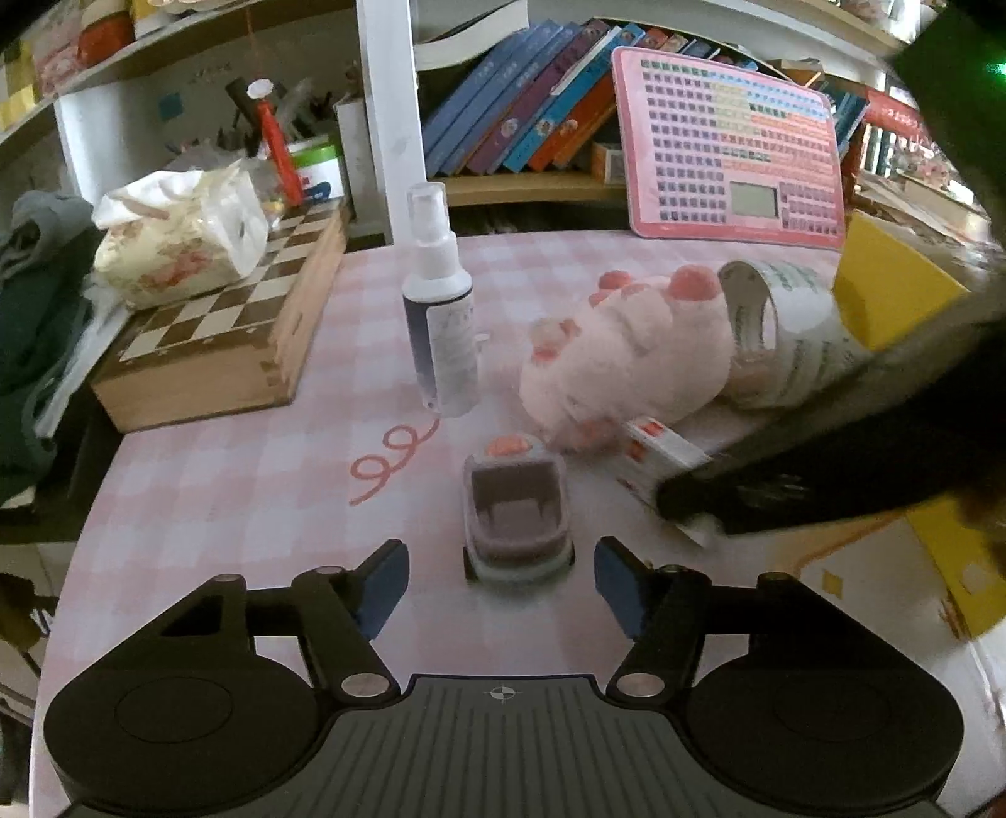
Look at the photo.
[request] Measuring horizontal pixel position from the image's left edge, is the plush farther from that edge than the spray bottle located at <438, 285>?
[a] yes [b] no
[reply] a
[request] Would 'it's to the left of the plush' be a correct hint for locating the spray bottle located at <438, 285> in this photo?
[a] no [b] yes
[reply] b
